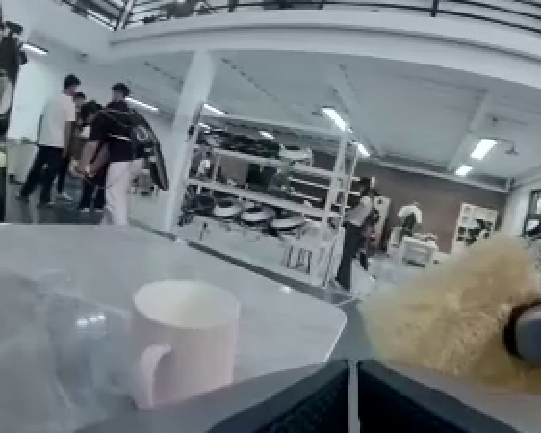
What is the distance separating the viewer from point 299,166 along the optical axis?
301.9 cm

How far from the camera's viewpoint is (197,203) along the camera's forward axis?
366.9 cm

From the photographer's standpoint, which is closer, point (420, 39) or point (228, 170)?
point (420, 39)

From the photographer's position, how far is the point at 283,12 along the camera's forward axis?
2.77 m

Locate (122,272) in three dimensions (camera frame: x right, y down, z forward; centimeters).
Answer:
(-23.7, 8.6, 45.9)

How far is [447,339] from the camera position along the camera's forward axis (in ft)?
0.32

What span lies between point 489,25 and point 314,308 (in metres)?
2.94

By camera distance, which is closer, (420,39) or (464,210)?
(420,39)

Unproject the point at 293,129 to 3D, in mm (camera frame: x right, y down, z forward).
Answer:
(230, -955, 3150)

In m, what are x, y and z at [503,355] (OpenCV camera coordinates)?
(0.091, 0.058, 0.086)

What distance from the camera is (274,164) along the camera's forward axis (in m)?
3.12

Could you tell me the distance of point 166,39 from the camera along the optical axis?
3.68 meters

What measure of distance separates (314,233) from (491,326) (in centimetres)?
300.8

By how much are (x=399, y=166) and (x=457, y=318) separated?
478.5 centimetres

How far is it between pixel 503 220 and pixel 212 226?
431.5 centimetres

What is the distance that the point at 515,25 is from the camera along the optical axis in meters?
1.86

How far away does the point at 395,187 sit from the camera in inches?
172.05

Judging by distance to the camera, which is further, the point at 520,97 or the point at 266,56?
the point at 266,56

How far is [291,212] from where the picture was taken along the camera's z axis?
3186 millimetres

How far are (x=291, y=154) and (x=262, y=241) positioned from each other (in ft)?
3.27

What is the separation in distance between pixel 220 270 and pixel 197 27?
373.2 centimetres

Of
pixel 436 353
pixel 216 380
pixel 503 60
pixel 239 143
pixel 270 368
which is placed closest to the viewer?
pixel 436 353

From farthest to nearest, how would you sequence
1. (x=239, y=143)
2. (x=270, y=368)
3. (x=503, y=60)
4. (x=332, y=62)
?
(x=239, y=143)
(x=332, y=62)
(x=503, y=60)
(x=270, y=368)
